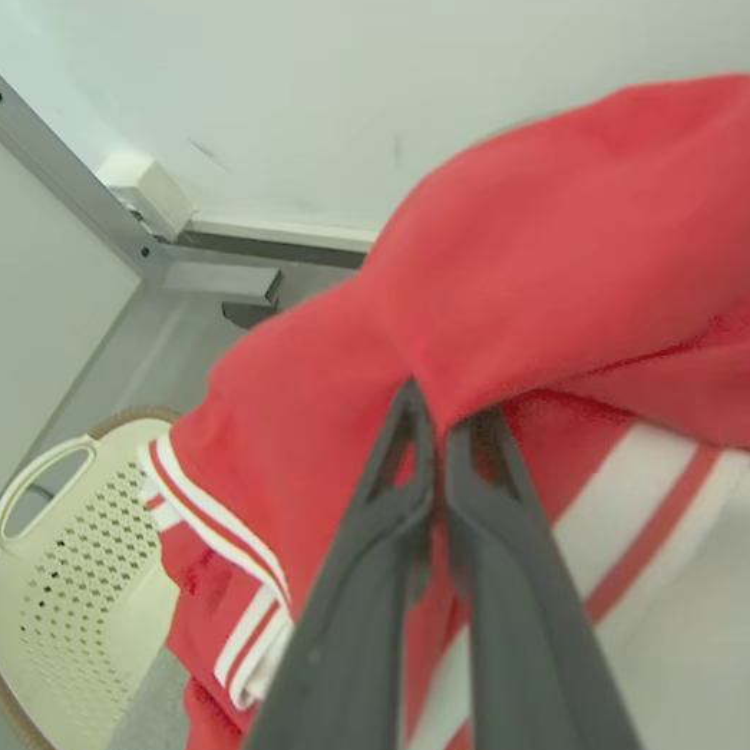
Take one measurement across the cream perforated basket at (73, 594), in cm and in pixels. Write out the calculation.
True span ≈ 27.3 cm
Edges: (23, 740), (134, 417)
Span in the image = sqrt((134 - 23)^2 + (740 - 417)^2) = 342 px
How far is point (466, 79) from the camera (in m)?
0.525
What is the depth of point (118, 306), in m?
0.828
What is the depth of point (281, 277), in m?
0.819
